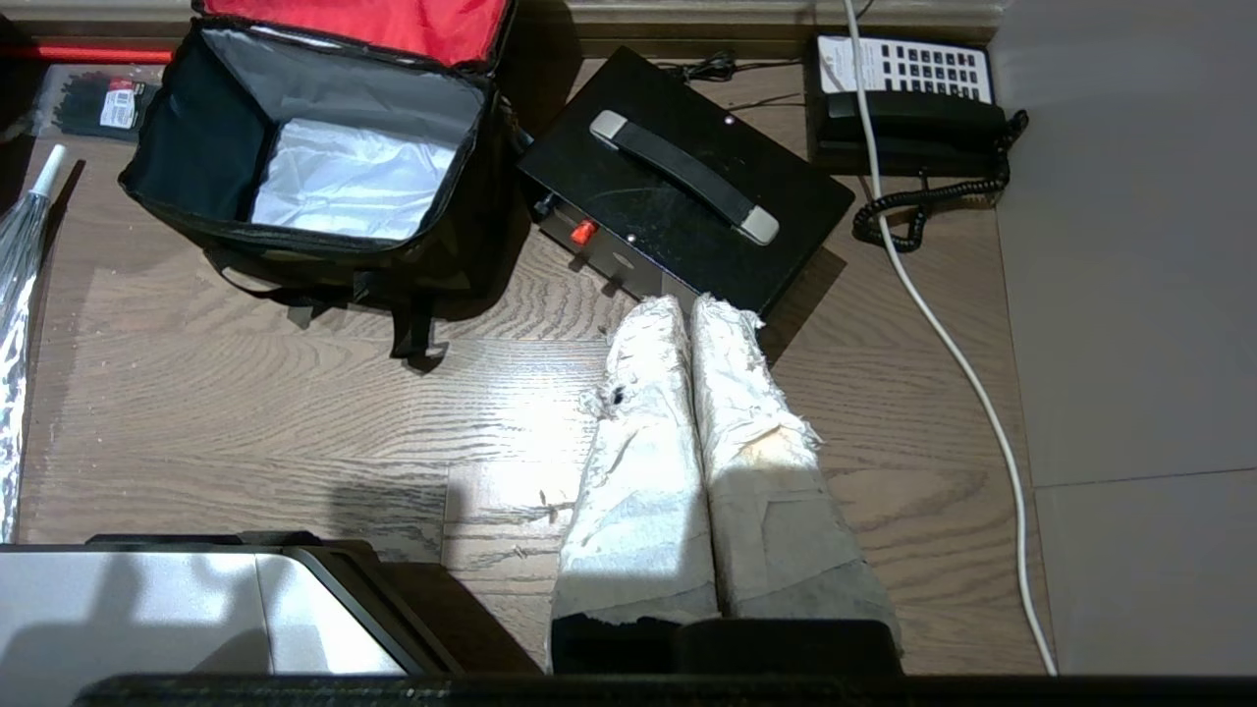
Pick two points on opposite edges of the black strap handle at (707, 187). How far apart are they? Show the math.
True span ≈ 20.0 cm
Opposite edges: (598, 116), (776, 233)
Apparent span = sqrt((776 - 598)^2 + (233 - 116)^2) = 213 px
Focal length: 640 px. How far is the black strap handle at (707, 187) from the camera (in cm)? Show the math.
Distance from the camera = focal length * true span / apparent span = 640 * 20.0 / 213 = 60.1 cm
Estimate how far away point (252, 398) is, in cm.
68.7
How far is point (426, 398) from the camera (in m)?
0.684
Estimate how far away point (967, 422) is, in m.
0.668
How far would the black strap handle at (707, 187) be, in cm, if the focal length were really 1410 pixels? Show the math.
Distance from the camera = focal length * true span / apparent span = 1410 * 20.0 / 213 = 132.4 cm
